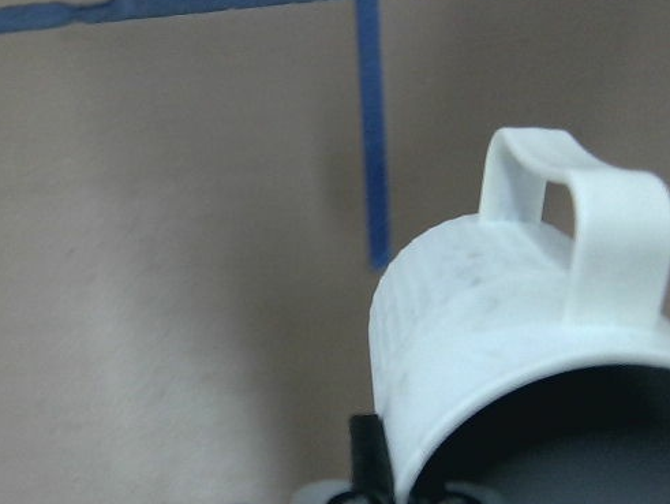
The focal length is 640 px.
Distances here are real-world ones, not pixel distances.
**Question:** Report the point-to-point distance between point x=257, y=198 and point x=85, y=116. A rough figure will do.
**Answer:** 0.08 m.

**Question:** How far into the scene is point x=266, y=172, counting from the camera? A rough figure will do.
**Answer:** 0.28 m.

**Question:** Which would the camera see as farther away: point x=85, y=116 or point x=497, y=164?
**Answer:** Point x=85, y=116.

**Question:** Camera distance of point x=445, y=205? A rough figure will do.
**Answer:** 0.29 m.

